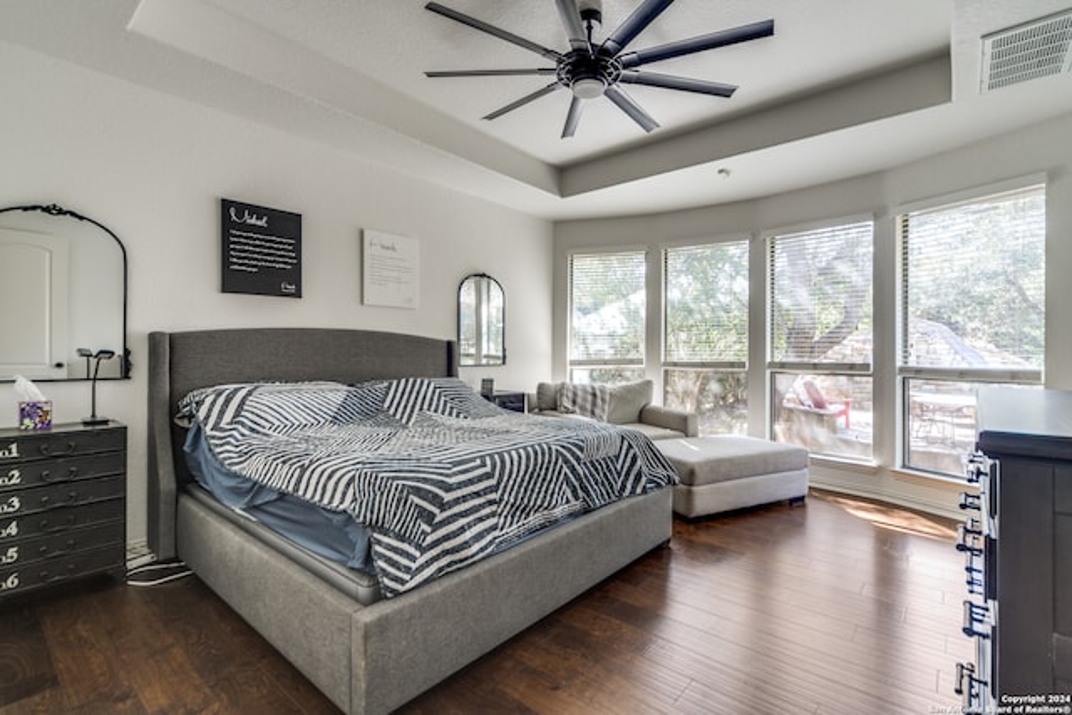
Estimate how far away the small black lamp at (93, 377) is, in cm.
261.1
